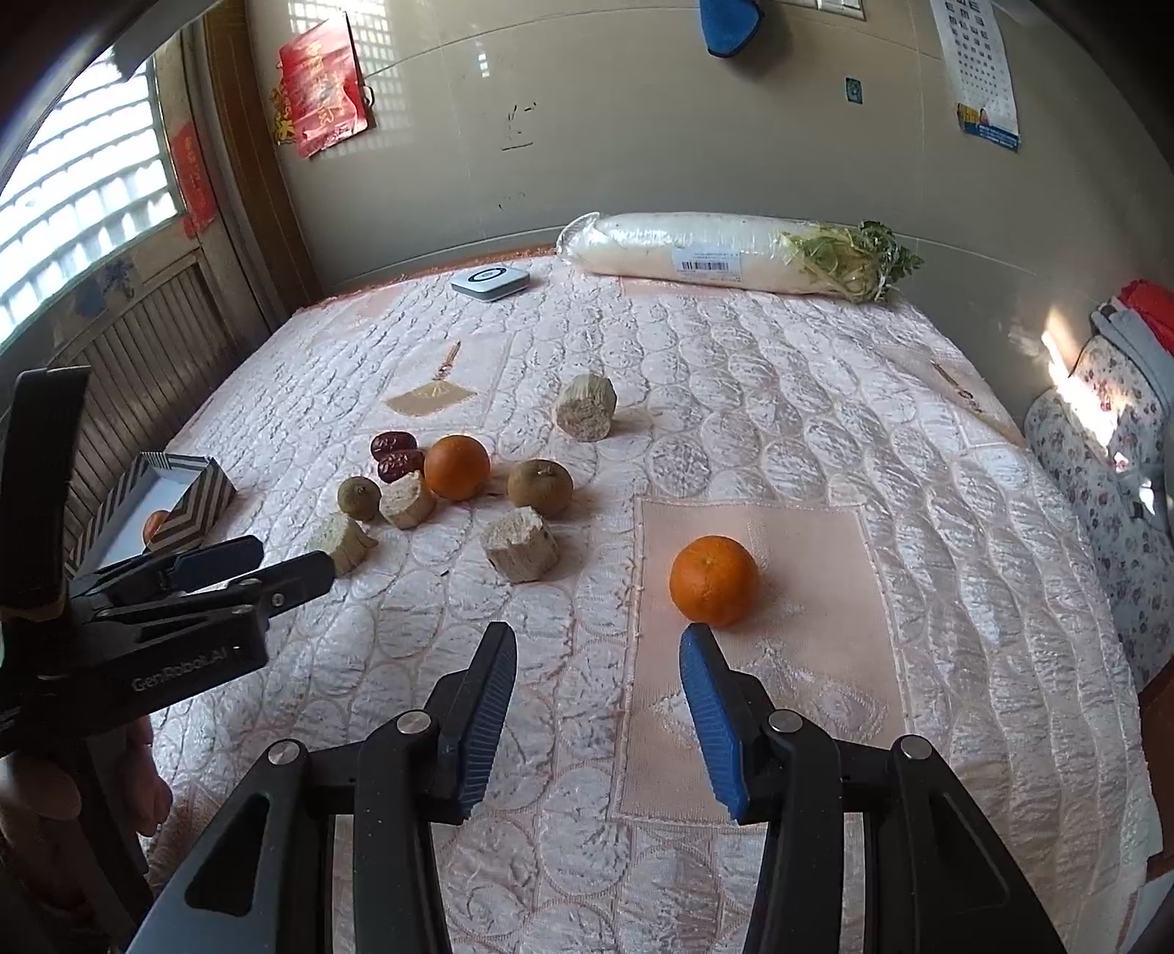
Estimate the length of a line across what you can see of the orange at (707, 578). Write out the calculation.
True size ≈ 3.2 cm
Endpoints: (670, 570), (757, 590)
Size in the image = sqrt((757 - 670)^2 + (590 - 570)^2) = 89 px
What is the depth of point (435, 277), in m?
0.508
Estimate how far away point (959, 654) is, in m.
0.127
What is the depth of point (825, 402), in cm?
23.6
